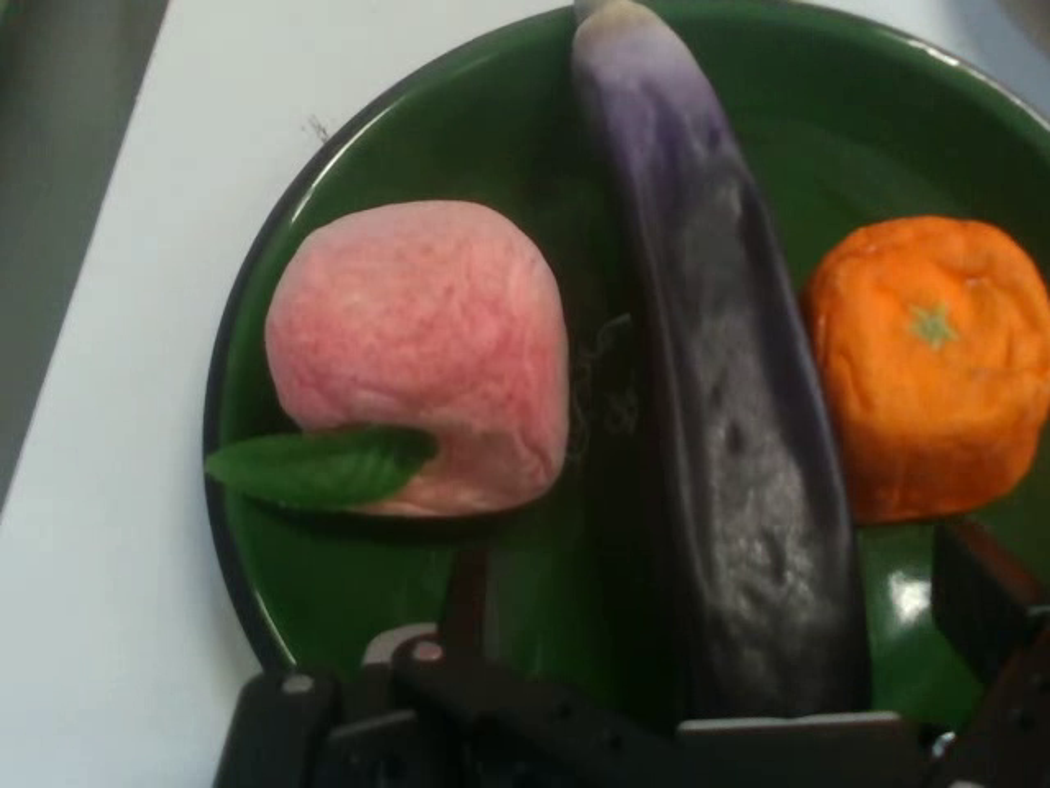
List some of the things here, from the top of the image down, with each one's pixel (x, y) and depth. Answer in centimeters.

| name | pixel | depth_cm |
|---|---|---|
| green plate | [844, 122] | 26.6 |
| pink peach | [443, 319] | 19.2 |
| purple eggplant | [757, 534] | 19.5 |

